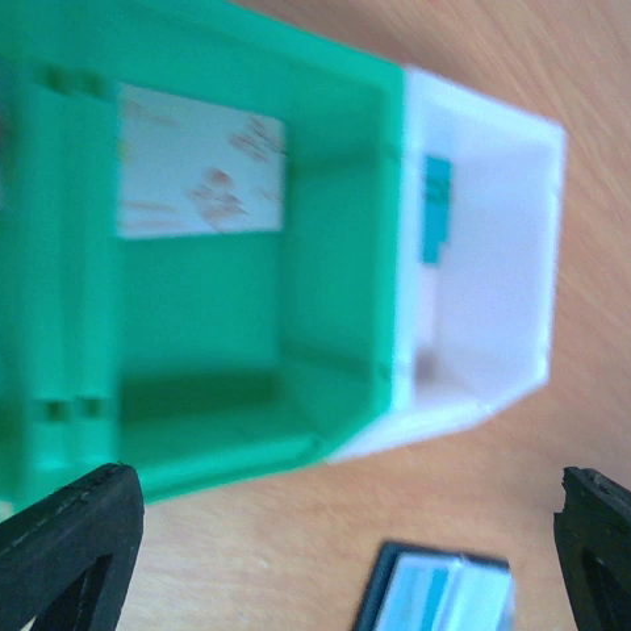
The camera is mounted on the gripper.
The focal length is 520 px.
(1) how far to strafe and how far to raise or lower to aim at the pale card at (201, 178)
A rough figure will do.
Solution: You'd go 68 mm left and 25 mm up.
(2) At what distance from the camera does the pale card at (201, 178) appear? A rough figure will do.
Solution: 232 mm or so.
(3) Before grasping the green bin at (232, 356), does the gripper need to go left? Answer yes or no.
Solution: yes
(4) How far apart sideways are the gripper tips and the white bin at (506, 263), and in what direction? A rough figure will do.
Solution: 89 mm right.
